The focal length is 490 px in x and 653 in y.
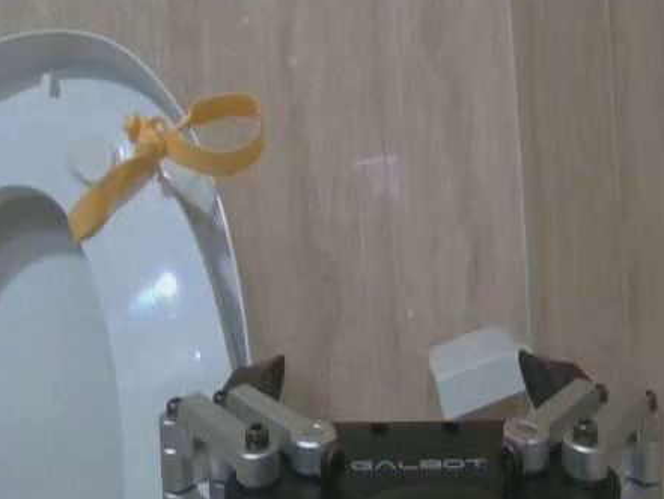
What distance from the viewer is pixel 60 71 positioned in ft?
1.35

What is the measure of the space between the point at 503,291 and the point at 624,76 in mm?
308

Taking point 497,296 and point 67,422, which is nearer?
point 67,422

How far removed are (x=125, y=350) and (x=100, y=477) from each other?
9.8 centimetres

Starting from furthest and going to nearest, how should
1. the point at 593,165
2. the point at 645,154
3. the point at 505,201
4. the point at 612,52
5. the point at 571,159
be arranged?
the point at 505,201 > the point at 571,159 > the point at 593,165 > the point at 612,52 > the point at 645,154

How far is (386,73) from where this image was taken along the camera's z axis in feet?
2.08

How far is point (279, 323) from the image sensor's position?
663 mm

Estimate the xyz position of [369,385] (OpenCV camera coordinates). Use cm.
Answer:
(5.2, 13.6, 65.8)

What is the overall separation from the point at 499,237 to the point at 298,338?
28.7 centimetres

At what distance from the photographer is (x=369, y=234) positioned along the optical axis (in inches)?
25.52

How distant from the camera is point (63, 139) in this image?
38.5cm

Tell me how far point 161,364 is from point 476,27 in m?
0.50

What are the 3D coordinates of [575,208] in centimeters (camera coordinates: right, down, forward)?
(25.1, -3.1, 47.5)

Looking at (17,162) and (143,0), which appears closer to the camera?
(17,162)

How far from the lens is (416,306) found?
25.53 inches

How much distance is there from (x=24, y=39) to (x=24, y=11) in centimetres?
31.7

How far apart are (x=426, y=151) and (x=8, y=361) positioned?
470 mm

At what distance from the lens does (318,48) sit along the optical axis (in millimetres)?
639

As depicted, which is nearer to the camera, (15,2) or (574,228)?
(574,228)

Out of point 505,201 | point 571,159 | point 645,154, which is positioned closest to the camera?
point 645,154

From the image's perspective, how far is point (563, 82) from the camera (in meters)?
0.48

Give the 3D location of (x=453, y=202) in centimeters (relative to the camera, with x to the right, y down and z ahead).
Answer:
(16.4, -4.7, 63.8)

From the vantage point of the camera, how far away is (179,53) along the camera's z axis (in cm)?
65.2
